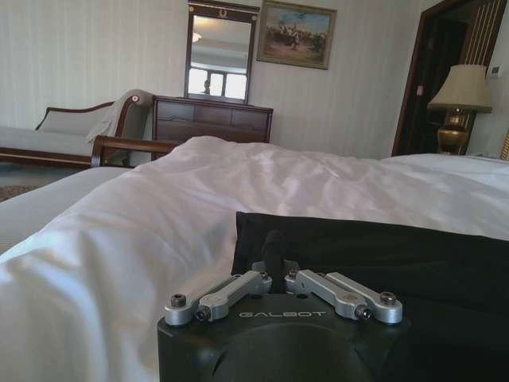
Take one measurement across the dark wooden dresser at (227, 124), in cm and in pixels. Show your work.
True size: about 113.6 cm
Opposite edges: (153, 119), (270, 128)
Size in pixels = sqrt((270 - 153)^2 + (128 - 119)^2) = 117 px
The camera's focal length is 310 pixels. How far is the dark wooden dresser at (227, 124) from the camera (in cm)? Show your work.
Distance = focal length * true size / size in pixels = 310 * 113.6 / 117 = 301.0 cm
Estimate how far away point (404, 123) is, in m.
3.61
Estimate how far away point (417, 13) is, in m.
3.47
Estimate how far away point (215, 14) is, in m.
3.23
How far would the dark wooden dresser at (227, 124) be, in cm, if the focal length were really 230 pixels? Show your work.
Distance = focal length * true size / size in pixels = 230 * 113.6 / 117 = 223.3 cm
